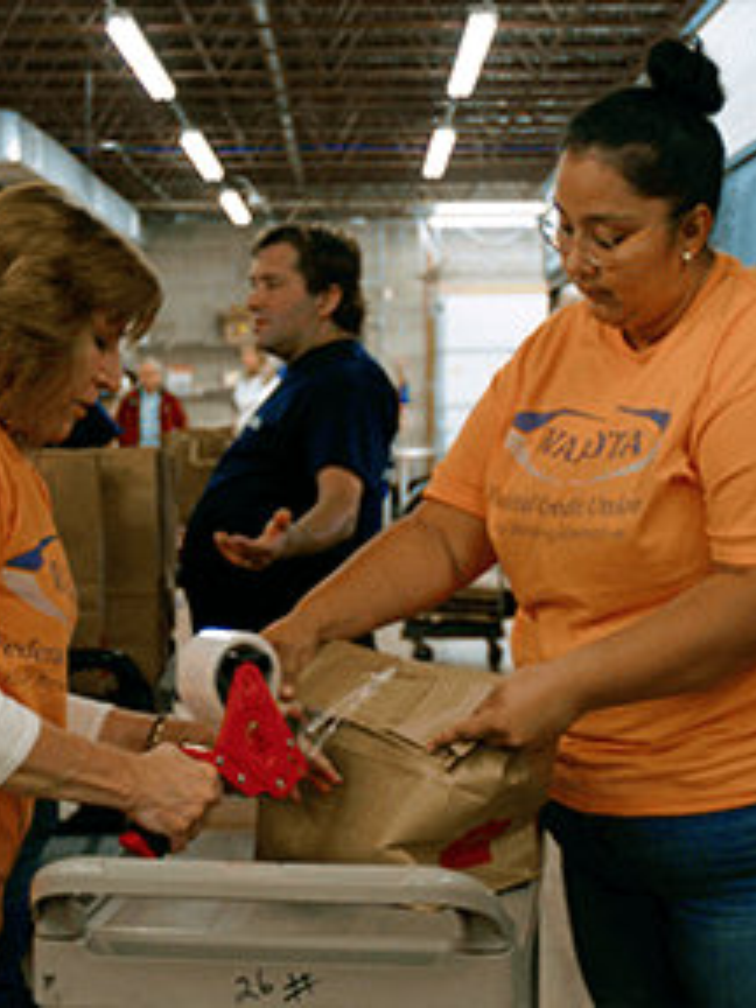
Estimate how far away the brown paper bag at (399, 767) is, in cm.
139.0
